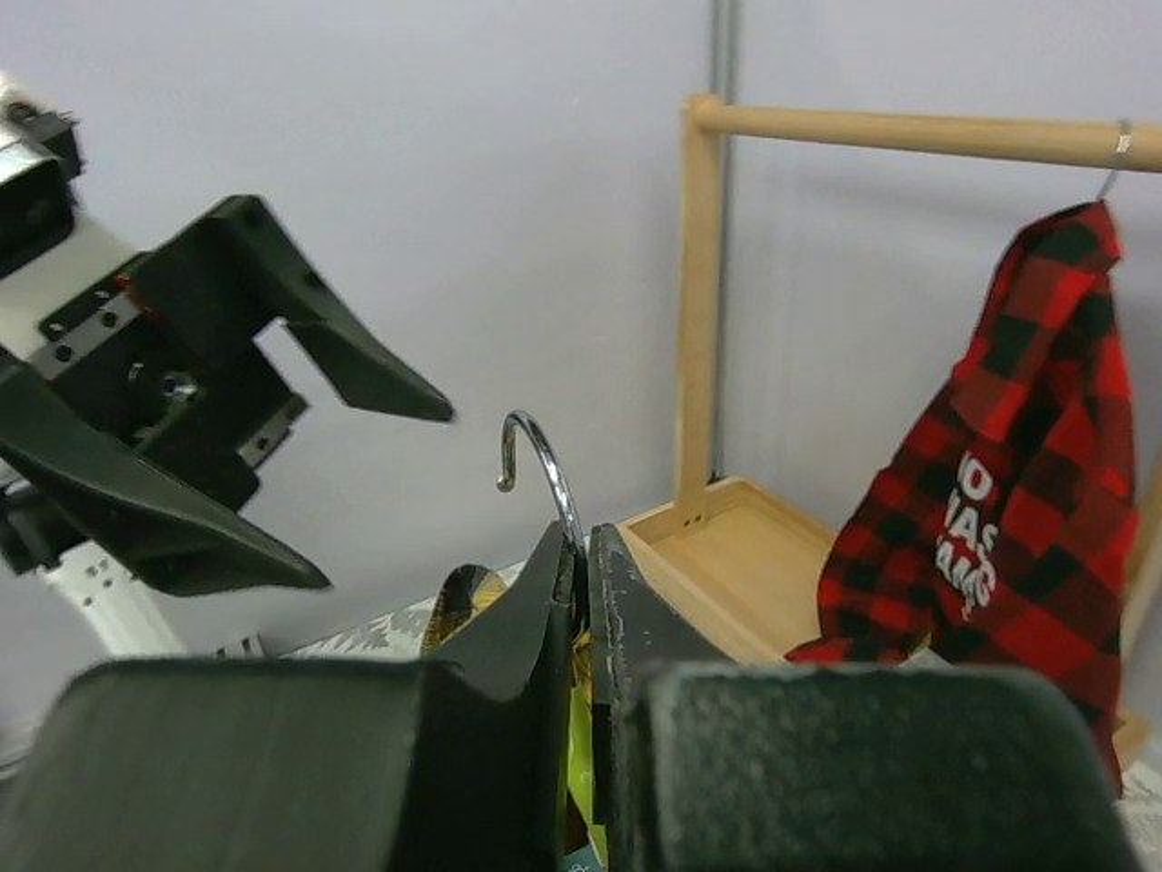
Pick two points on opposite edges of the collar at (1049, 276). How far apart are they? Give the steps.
Physical span ~ 16.3 cm
Opposite edges: (960, 414), (1097, 202)
Apparent span = sqrt((1097 - 960)**2 + (414 - 202)**2) = 252 px
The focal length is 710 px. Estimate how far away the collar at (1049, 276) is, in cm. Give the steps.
Distance = focal length * physical span / apparent span = 710 * 16.3 / 252 = 45.9 cm
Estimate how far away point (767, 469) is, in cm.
110.2
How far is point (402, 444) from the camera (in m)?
0.905
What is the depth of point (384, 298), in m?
0.821
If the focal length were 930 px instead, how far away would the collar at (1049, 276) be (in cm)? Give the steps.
Distance = focal length * physical span / apparent span = 930 * 16.3 / 252 = 60.2 cm
